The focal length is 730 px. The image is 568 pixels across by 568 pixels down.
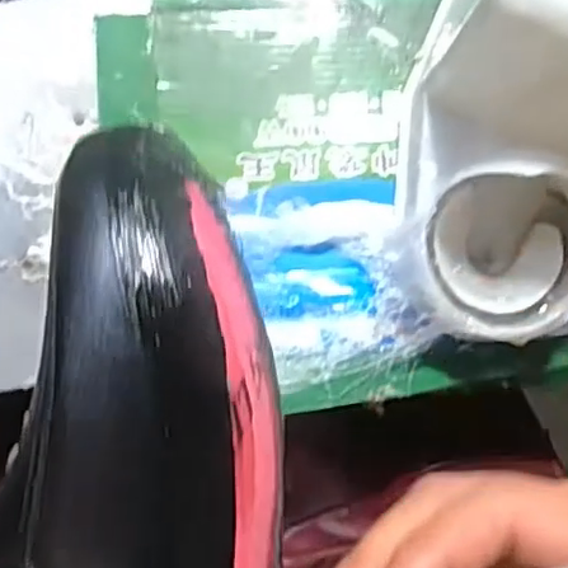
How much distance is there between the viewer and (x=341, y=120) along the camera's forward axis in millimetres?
405

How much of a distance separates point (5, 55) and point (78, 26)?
0.143 ft

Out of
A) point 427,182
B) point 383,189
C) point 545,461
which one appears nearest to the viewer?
point 427,182

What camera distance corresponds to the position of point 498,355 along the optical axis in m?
0.41

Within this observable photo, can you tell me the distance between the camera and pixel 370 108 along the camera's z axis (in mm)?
403

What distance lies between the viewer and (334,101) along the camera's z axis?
40.5 cm

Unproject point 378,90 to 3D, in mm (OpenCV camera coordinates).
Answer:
(54, -109, 404)

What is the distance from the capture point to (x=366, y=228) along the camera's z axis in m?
0.39

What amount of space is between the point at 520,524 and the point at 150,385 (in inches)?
4.61

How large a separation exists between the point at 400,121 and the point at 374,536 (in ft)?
0.83

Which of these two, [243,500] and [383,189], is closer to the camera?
[243,500]

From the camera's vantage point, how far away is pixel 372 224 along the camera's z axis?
0.39 meters

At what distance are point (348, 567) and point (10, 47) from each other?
13.26 inches

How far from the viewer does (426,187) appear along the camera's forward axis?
0.36 meters

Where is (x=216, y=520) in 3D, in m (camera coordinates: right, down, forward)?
(-0.020, 0.074, 0.234)

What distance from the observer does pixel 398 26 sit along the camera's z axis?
40.9cm

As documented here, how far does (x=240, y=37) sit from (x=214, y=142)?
0.200 ft

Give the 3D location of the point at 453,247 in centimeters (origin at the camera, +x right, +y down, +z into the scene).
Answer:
(8.7, -1.9, 36.5)

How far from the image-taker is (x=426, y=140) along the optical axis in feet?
1.19

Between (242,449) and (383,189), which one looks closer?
(242,449)

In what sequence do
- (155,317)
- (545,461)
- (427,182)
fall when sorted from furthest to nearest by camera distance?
(545,461) > (427,182) > (155,317)

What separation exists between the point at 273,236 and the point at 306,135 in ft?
0.20
